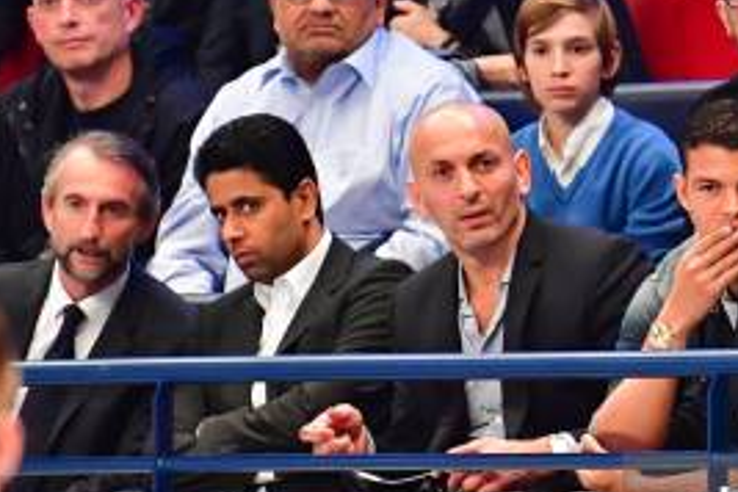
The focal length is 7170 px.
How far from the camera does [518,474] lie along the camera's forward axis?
16147 millimetres

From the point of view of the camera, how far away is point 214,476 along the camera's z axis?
55.1ft

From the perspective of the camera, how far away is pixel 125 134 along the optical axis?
1952 cm

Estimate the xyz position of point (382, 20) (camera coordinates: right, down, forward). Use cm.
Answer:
(4, -60, 1914)

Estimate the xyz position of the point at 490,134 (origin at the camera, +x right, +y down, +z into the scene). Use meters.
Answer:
(0.29, -0.26, 16.92)

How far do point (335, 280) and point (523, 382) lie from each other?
0.93 m

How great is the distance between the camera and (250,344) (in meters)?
17.2

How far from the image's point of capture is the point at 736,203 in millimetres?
16243

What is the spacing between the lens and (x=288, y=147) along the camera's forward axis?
685 inches

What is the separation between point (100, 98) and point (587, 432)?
12.8ft

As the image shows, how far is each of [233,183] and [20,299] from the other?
72cm

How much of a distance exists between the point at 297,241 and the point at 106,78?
252 cm

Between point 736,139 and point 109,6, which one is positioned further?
point 109,6

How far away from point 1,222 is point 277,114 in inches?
46.3

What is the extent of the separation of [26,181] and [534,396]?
3426 millimetres

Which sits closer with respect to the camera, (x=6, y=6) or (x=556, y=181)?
(x=556, y=181)

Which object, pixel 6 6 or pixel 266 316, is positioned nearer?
pixel 266 316

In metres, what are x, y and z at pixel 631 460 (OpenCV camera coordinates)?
(0.57, 0.47, 15.57)

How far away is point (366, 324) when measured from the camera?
17.1 metres

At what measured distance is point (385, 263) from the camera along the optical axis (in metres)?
17.3

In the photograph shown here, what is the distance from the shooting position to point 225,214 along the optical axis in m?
17.4
